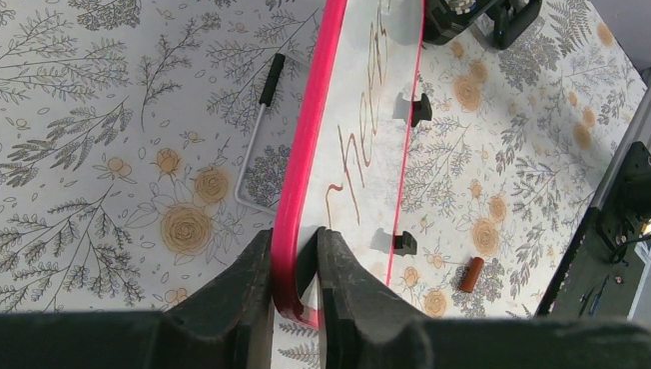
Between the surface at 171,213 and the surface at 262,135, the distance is 4in.
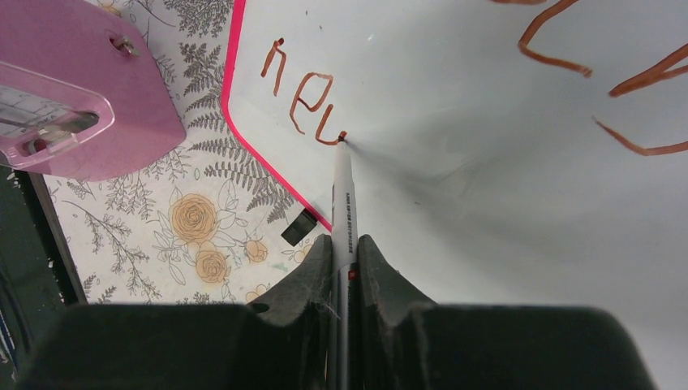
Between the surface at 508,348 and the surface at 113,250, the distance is 13in.
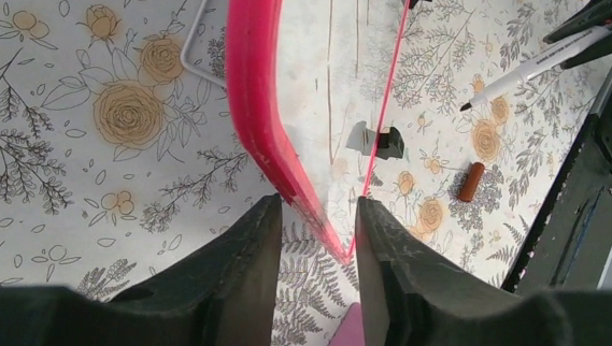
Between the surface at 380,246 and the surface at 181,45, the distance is 9in.
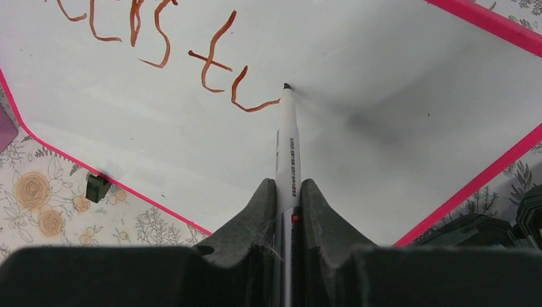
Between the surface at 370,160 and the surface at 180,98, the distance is 5in.
